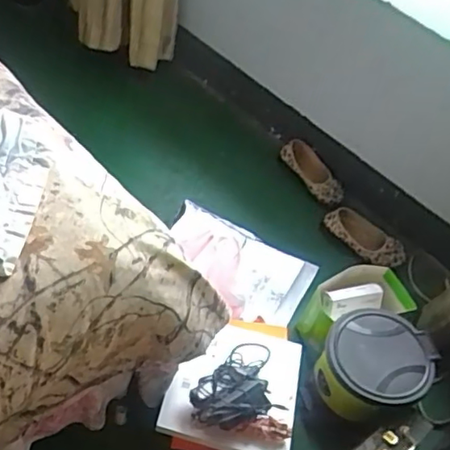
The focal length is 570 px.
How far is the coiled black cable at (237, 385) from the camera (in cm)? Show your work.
Edge pixels: (238, 344), (238, 427)
Physical span parallel to the image plane ≈ 17.6 cm
Span in pixels = 427 - 344 = 83 px
Depth = focal length * physical span / span in pixels = 570 * 17.6 / 83 = 120.9 cm
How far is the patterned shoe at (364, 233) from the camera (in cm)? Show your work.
Edge pixels: (326, 213), (401, 264)
Physical span parallel to the image plane ≈ 25.8 cm
Span in pixels = sqrt((401 - 326)^2 + (264 - 213)^2) = 91 px
Depth = focal length * physical span / span in pixels = 570 * 25.8 / 91 = 161.6 cm
